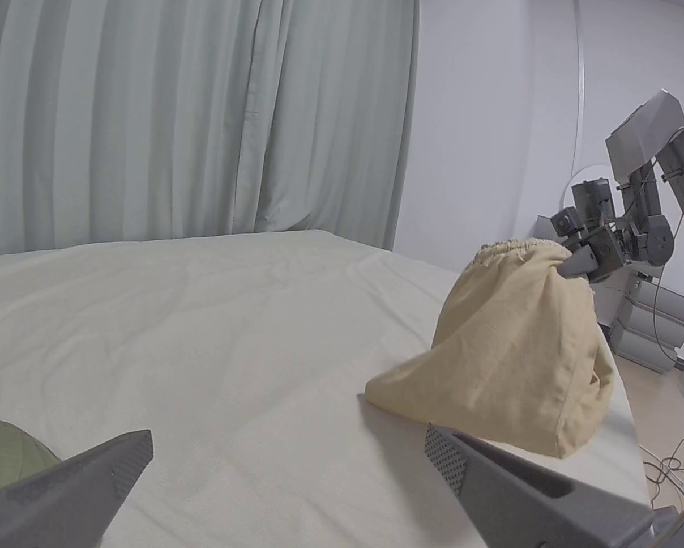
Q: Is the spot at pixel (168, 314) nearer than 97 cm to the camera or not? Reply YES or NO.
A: YES
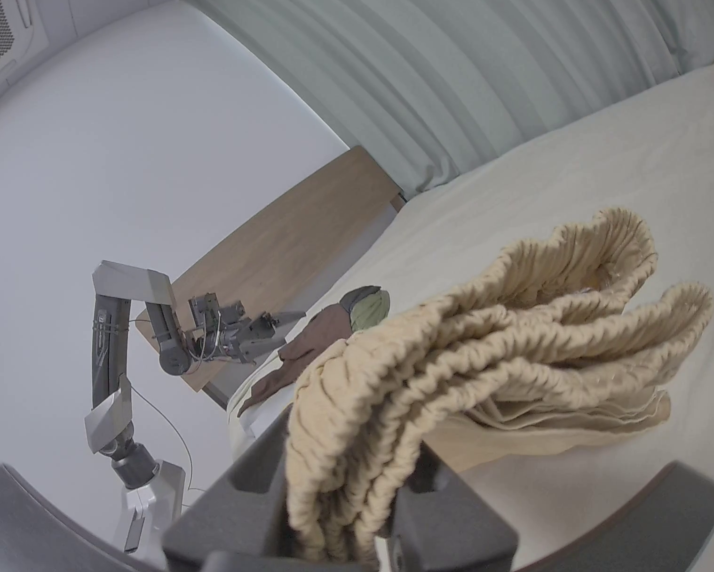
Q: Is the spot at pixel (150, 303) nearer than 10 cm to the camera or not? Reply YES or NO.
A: NO
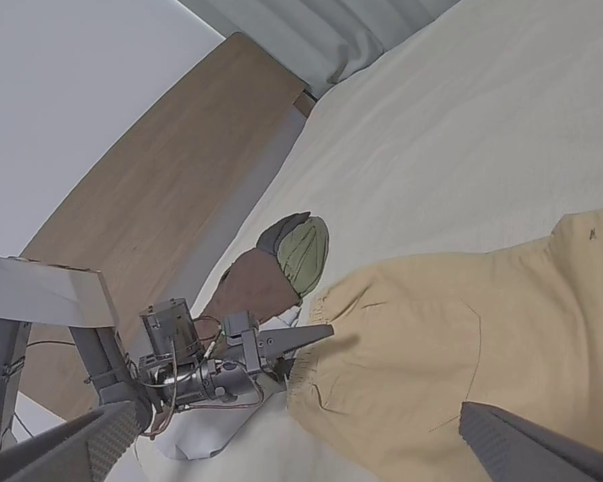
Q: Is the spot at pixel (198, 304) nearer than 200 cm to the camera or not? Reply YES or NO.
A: YES
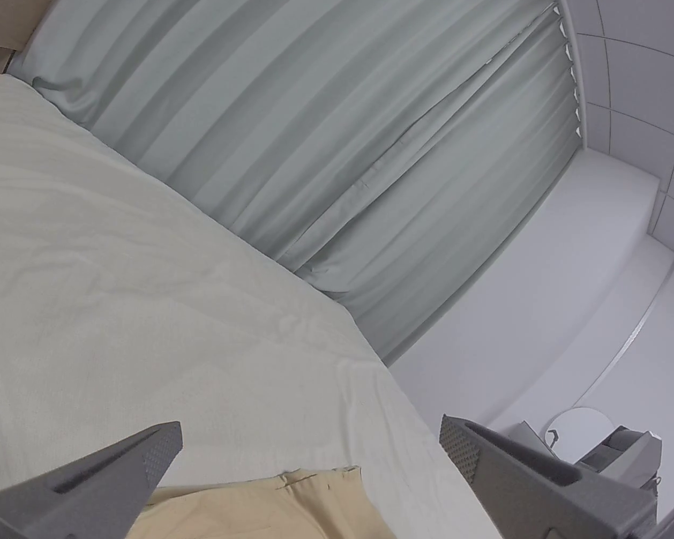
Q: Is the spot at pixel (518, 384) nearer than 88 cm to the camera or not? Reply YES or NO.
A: NO
